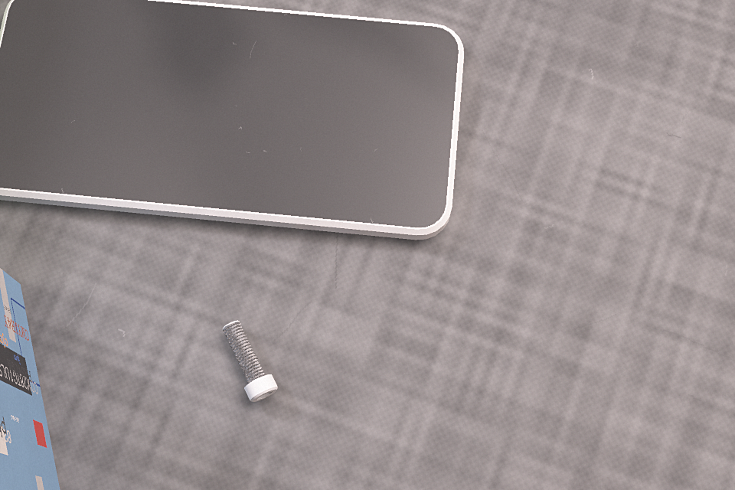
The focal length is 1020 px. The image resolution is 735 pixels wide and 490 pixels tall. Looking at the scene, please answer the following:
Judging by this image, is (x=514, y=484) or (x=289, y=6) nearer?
(x=514, y=484)

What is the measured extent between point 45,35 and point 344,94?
0.102 metres

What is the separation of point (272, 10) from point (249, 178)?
0.061 metres

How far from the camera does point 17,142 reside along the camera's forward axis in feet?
1.087

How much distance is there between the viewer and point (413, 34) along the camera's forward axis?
343 millimetres

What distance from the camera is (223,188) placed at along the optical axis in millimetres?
327

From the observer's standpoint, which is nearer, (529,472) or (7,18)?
(529,472)

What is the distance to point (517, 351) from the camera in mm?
321

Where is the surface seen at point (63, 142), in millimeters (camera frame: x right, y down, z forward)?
(-98, -33, 331)

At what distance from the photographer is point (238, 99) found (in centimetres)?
33.6

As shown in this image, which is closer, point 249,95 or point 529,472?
point 529,472

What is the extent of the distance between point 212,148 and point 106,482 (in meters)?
0.109

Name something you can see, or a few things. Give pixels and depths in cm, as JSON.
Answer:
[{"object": "bolt", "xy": [249, 364], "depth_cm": 31.2}]

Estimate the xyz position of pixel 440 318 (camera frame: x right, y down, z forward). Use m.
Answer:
(0.023, 0.023, 0.324)

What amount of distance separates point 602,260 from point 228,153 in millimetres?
125

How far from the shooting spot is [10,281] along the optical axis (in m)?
0.314

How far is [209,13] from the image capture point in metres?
0.345

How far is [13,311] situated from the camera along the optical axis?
0.309 m
